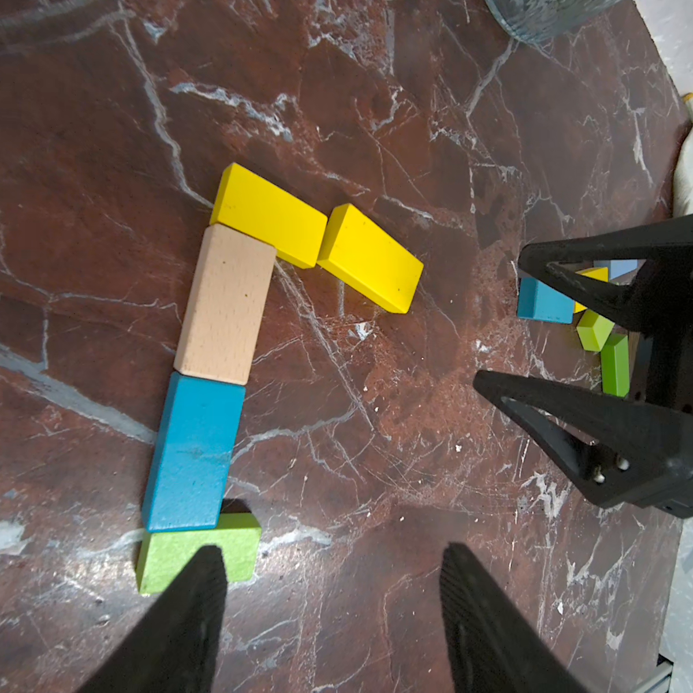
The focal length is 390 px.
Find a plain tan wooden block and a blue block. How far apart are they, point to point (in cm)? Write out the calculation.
Plain tan wooden block: at (222, 321), depth ≈ 16.3 cm
Blue block: at (202, 410), depth ≈ 16.2 cm
Offset across the image ≈ 3.6 cm
Depth offset = 16.3 − 16.2 = 0.1 cm
Total distance = √(offset across the image² + depth offset²) = √(3.6² + 0.1²) = 3.6 cm
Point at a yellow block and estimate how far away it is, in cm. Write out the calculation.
Pixel: (256, 208)
Edge pixels: (217, 191), (321, 241)
Span in the image = √((321 − 217)² + (241 − 191)²) = 115 px
Real span ≈ 5.1 cm
Depth = focal length × real span ÷ span in the image = 390 × 5.1 ÷ 115 = 17.3 cm
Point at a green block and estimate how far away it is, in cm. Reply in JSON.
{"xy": [168, 550], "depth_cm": 16.1}
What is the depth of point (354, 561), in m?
0.237
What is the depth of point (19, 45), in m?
0.131
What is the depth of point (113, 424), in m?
0.157
